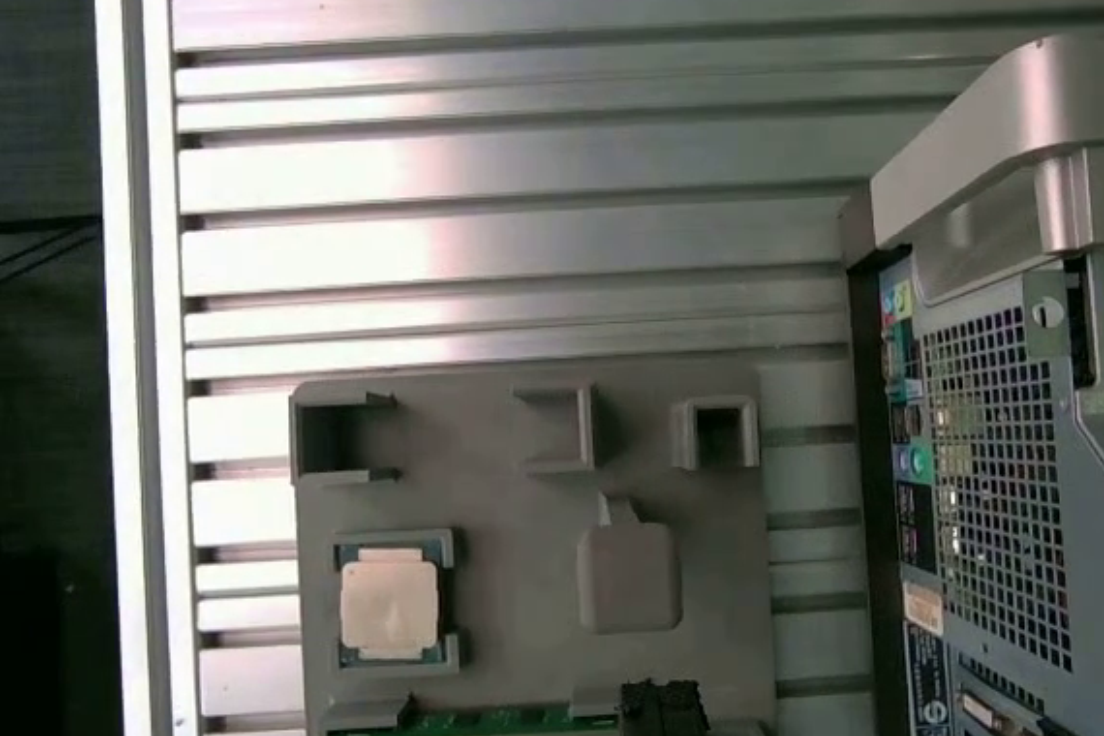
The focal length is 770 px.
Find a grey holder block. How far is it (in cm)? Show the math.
Location: (715, 432)
Edge pixels: (673, 434), (758, 431)
Apparent size = √((758 - 673)² + (434 - 431)²) = 85 px
True size ≈ 3.6 cm
Depth = focal length × true size / apparent size = 770 × 3.6 / 85 = 32.6 cm
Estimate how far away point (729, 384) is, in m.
0.364
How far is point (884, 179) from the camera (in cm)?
30.0
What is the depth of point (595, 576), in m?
0.219
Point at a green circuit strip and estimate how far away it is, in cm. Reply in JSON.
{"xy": [533, 719], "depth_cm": 34.0}
